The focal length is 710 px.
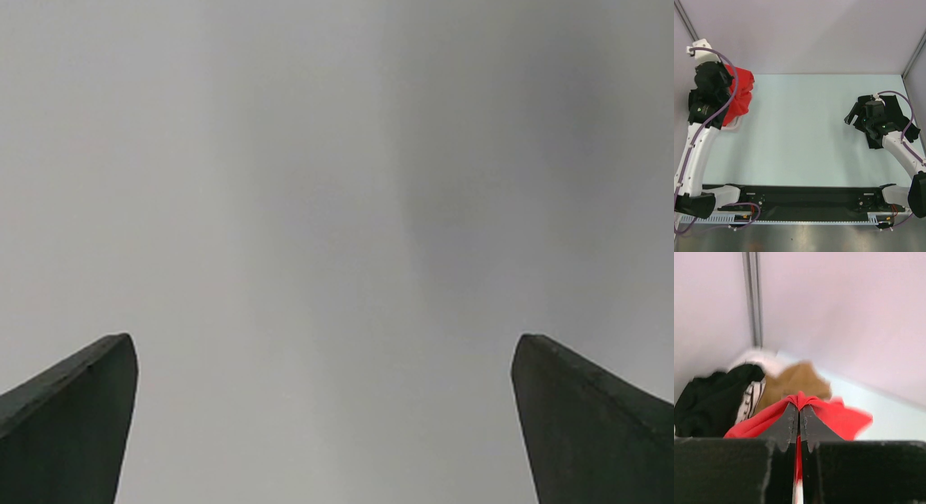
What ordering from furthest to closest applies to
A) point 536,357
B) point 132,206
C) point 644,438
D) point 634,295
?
point 132,206, point 634,295, point 536,357, point 644,438

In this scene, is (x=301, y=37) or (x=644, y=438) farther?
(x=301, y=37)

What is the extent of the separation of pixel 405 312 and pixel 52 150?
0.21 metres

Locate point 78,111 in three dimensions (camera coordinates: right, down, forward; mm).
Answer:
(-135, -74, 356)

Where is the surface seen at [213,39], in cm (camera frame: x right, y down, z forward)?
(-5.7, -9.9, 31.8)

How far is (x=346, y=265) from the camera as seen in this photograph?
0.29m

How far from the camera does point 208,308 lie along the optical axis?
0.33m

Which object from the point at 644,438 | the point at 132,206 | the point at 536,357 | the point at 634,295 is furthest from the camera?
the point at 132,206

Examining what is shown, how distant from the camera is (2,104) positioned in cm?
37.9

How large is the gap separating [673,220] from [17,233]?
330mm

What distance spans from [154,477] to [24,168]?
0.604 feet

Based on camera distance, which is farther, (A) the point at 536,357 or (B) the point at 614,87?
(B) the point at 614,87

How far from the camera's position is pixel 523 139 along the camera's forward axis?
263 millimetres

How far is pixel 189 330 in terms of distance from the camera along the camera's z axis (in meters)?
0.33

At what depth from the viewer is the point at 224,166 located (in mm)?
319

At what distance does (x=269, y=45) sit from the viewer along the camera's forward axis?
30.6 cm

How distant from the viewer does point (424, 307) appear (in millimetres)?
281

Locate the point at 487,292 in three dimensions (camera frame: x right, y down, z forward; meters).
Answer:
(0.060, 0.015, 0.270)

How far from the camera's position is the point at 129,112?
13.44 inches

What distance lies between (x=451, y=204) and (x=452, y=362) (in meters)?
0.06

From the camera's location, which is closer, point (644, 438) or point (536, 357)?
point (644, 438)

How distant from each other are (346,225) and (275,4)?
0.10m

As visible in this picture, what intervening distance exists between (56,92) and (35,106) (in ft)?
0.06
